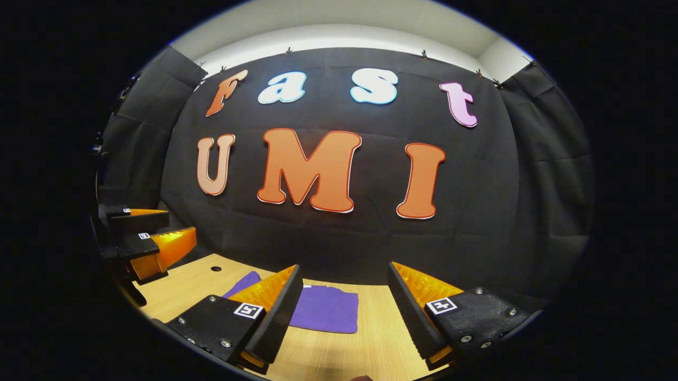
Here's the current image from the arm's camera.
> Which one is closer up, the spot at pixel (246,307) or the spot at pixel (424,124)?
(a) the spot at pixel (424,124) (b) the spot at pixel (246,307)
(b) the spot at pixel (246,307)
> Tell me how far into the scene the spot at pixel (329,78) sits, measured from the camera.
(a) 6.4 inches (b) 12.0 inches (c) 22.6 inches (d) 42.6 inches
(c) 22.6 inches
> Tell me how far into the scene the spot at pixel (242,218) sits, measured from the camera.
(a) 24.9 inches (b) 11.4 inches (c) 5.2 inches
(a) 24.9 inches
